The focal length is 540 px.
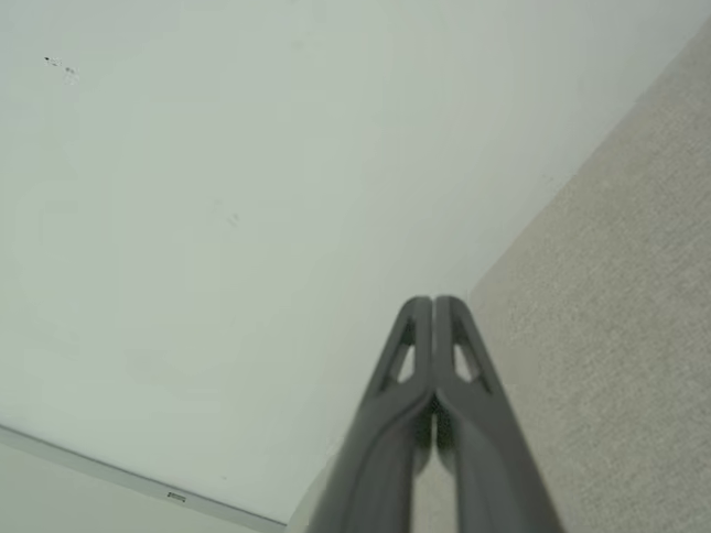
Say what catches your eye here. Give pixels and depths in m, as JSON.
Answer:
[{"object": "wall", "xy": [58, 112], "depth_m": 0.693}]

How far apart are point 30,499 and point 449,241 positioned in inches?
31.91

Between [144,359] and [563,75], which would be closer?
[563,75]

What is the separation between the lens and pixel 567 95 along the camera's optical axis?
1.893 ft

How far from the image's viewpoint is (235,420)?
0.960 meters

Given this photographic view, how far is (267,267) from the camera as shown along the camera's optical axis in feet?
2.558

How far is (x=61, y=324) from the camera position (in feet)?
2.868

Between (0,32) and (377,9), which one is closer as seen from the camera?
(377,9)

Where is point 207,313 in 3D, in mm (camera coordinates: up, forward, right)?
(-71, 839, -217)

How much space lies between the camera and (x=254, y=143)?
67.8cm

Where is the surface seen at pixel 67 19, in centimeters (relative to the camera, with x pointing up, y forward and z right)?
(26.7, 62.7, -30.9)

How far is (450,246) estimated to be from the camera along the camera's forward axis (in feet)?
2.331

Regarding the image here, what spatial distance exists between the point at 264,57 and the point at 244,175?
150mm

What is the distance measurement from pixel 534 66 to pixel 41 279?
729mm

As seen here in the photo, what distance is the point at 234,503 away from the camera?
3.588 ft

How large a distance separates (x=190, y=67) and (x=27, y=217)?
0.336 meters

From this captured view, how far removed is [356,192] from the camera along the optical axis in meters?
0.692

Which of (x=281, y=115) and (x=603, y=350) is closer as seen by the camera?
(x=603, y=350)
